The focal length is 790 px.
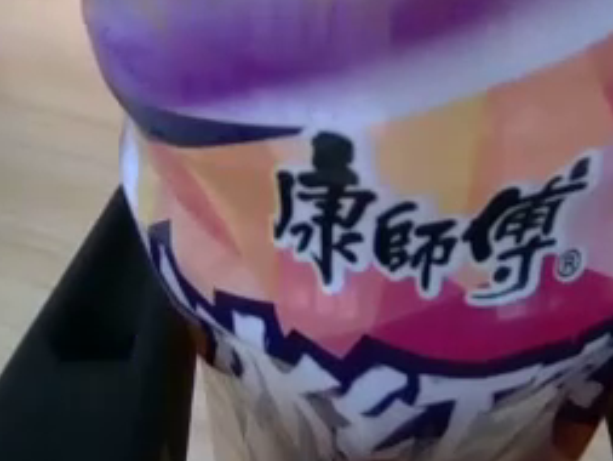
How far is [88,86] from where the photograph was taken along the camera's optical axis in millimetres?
380

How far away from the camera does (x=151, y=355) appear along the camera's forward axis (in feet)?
0.278

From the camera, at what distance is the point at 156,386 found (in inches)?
3.25

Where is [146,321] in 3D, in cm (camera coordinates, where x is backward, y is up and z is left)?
(-8.8, -1.0, 1.7)

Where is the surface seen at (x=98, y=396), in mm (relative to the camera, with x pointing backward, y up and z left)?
(-80, -16, 20)

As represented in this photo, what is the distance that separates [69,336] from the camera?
0.286ft

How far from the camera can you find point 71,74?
0.387 m

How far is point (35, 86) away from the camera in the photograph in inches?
14.93

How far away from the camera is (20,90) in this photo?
14.77 inches

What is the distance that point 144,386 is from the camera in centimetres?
8.2

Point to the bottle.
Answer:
[442,100]
